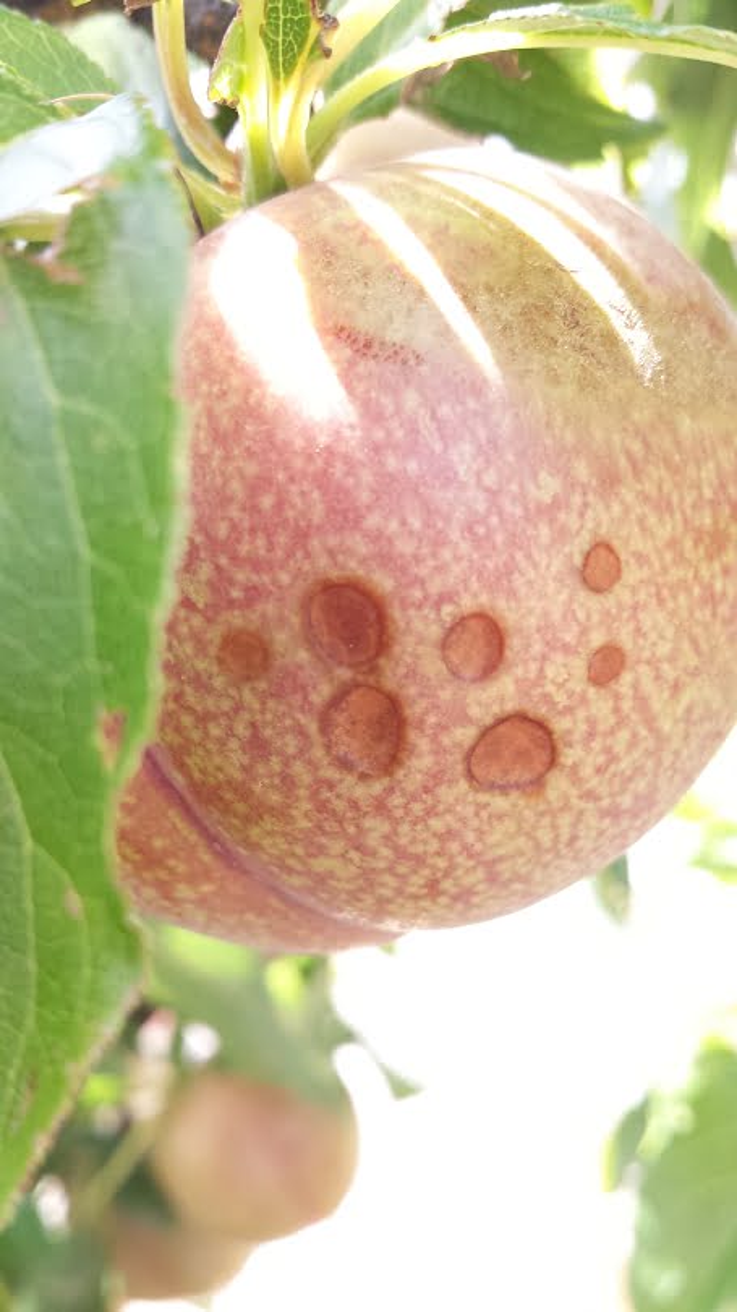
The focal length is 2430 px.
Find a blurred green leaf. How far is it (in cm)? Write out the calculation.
Location: (253, 1008)
Opposite edges: (151, 941), (342, 1090)
Apparent size = sqrt((342 - 151)**2 + (1090 - 941)**2) = 242 px
True size ~ 4.9 cm
Distance = focal length * true size / apparent size = 2430 * 4.9 / 242 = 49.2 cm
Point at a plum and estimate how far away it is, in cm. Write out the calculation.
Location: (253, 1157)
Opposite edges: (154, 1147), (355, 1167)
Apparent size = sqrt((355 - 154)**2 + (1167 - 1147)**2) = 202 px
True size ~ 4.4 cm
Distance = focal length * true size / apparent size = 2430 * 4.4 / 202 = 52.9 cm
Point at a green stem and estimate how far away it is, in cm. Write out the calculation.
Location: (114, 1173)
Opposite edges: (76, 1223), (156, 1116)
Apparent size = sqrt((156 - 76)**2 + (1223 - 1116)**2) = 134 px
True size ~ 3.0 cm
Distance = focal length * true size / apparent size = 2430 * 3.0 / 134 = 54.4 cm
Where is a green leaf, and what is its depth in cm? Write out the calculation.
Location: (532, 109)
Opposite edges: (418, 83), (658, 135)
Apparent size = sqrt((658 - 418)**2 + (135 - 83)**2) = 246 px
True size ~ 3.3 cm
Distance = focal length * true size / apparent size = 2430 * 3.3 / 246 = 32.6 cm
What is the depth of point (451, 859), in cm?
26.5
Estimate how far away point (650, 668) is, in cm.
26.3
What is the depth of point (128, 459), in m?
0.222
